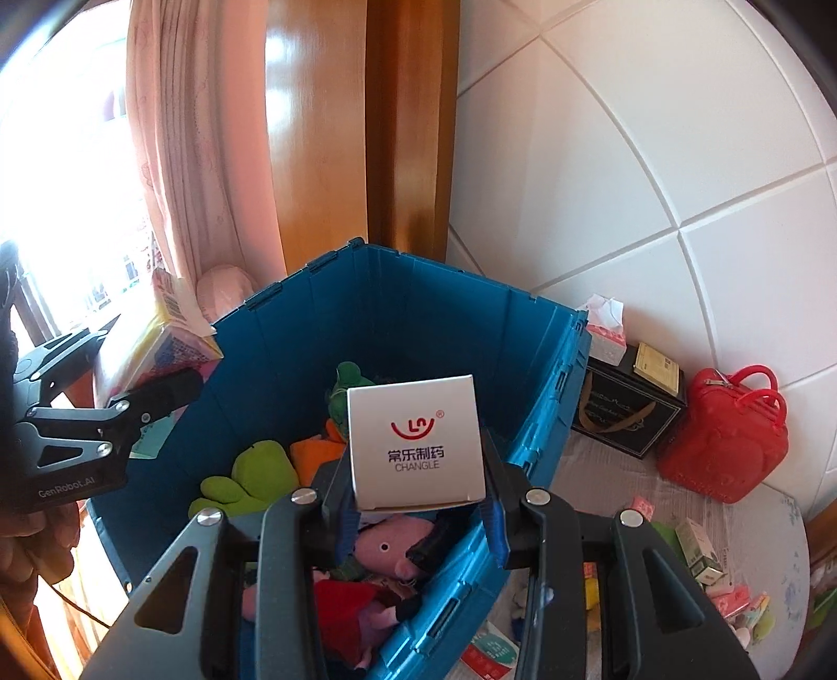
Looking at the picture, what's the actual width of the white CHANGLE medicine box at (416, 445)? Approx. 1.4 inches.
Depth estimate for the pad pack, please. Approx. 4.2 inches.
What's the 3D distance the tissue box at (607, 330) to the pink pig at (393, 544)? Approx. 18.6 inches.
From this vantage point, how far off is the white CHANGLE medicine box at (416, 445)? Approx. 3.3 inches.
Work out how far the pink pig is from the camera's viewpoint. Approx. 13.7 inches.
